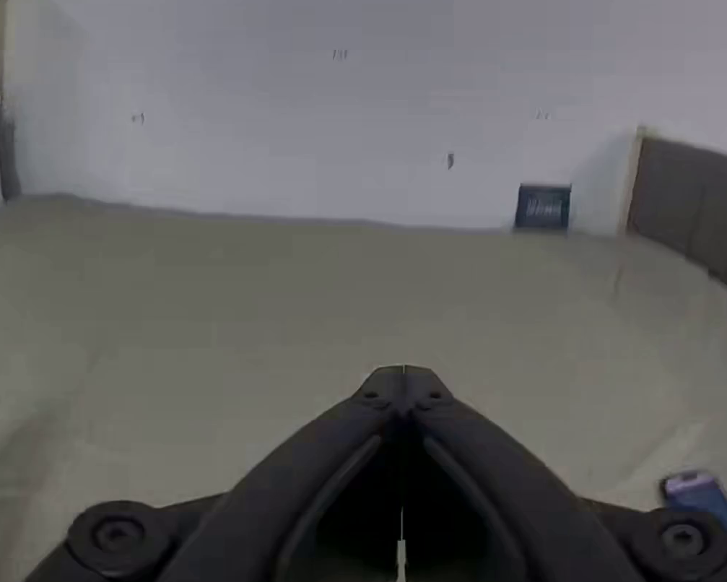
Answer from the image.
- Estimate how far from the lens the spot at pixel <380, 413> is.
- 9.1 centimetres
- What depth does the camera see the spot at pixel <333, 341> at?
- 60.7 centimetres
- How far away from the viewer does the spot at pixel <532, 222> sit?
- 118.5 centimetres
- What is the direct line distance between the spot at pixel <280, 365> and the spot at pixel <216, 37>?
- 96.9 centimetres
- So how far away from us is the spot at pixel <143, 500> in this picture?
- 34.2 centimetres
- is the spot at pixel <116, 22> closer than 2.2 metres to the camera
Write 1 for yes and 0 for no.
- 1
